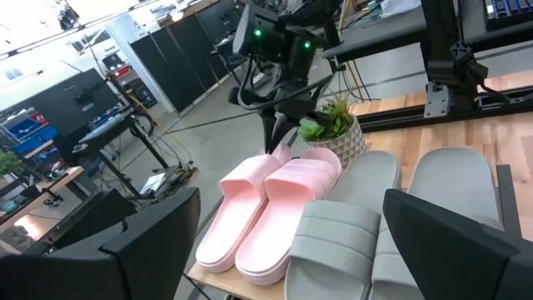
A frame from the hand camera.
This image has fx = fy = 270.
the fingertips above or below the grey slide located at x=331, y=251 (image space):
Above.
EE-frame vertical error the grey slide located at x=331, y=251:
Down 14.7cm.
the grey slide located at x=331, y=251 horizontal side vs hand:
Right.
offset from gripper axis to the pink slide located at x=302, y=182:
Right 4.4cm, down 14.3cm.
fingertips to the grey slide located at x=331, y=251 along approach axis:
14.4cm.
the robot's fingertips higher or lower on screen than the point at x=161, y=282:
Higher.
